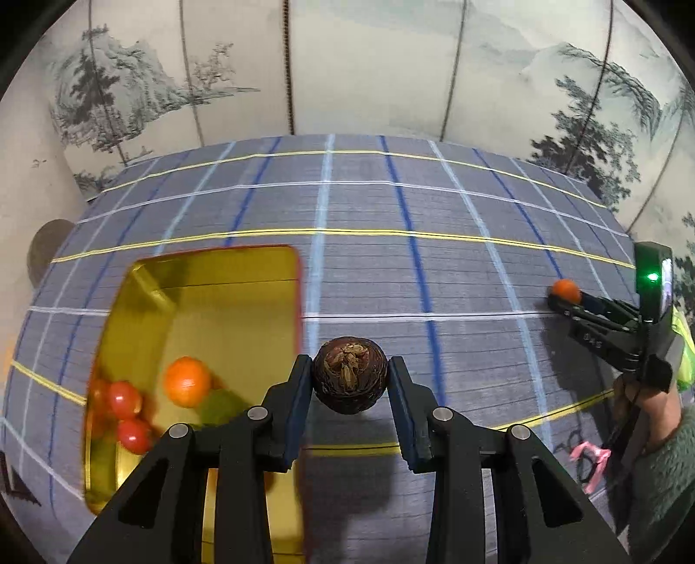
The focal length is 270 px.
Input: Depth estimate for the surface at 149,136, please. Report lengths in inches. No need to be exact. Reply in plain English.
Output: The camera is 31 inches from the surface at 149,136.
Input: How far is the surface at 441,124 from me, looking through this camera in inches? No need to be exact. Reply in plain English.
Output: The depth is 28 inches.
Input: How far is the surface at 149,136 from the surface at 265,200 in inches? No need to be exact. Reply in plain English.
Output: roughly 43 inches
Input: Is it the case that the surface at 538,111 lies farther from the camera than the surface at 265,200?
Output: yes
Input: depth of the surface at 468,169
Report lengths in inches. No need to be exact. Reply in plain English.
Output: Close to 16 inches.
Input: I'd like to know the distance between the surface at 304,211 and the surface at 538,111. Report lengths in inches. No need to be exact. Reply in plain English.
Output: Straight line: 34 inches.
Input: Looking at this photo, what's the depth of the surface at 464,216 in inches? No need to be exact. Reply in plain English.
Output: Depth: 13 inches.
